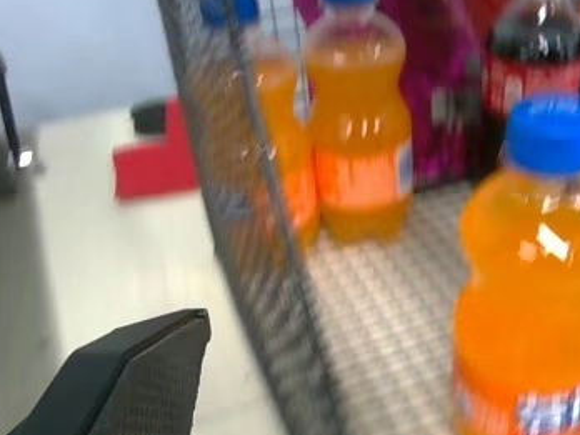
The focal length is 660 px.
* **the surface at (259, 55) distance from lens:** 35.9 cm.
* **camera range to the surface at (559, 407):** 24.7 cm.
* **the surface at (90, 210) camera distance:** 49.0 cm.
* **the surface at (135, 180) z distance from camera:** 50.7 cm.
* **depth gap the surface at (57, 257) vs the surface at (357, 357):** 9.6 cm.
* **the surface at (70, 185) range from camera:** 52.2 cm.
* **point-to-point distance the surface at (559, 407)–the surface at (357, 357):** 12.6 cm.
